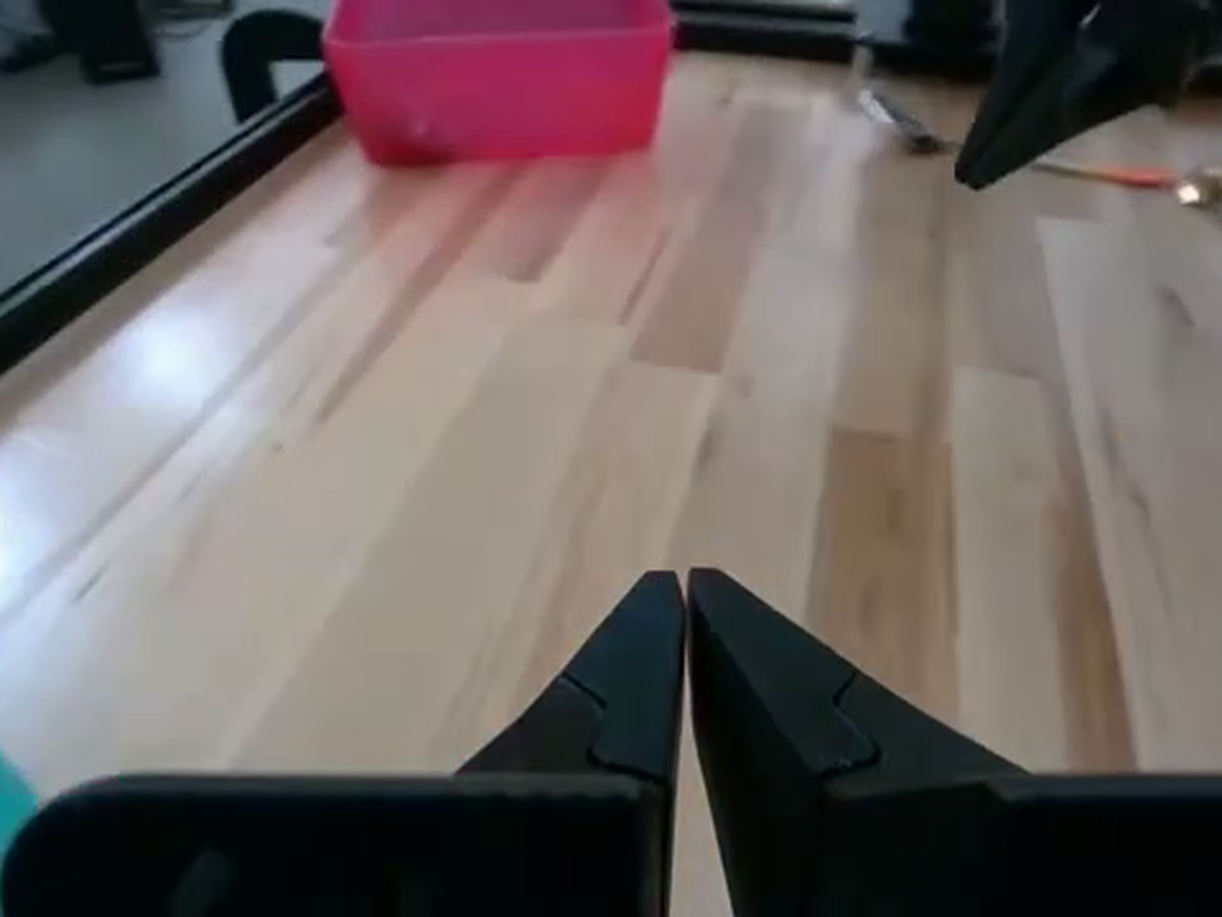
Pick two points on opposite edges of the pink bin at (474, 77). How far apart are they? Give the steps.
True size ≈ 17.4 cm
Opposite edges: (337, 82), (663, 82)
Size in the image = 663 - 337 = 326 px
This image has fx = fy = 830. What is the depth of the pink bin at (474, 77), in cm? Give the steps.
Depth = focal length * true size / size in the image = 830 * 17.4 / 326 = 44.3 cm
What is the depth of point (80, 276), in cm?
35.9
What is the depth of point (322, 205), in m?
0.434
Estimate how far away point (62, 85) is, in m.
2.986
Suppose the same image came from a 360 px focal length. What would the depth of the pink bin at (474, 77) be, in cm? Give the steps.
Depth = focal length * true size / size in the image = 360 * 17.4 / 326 = 19.2 cm
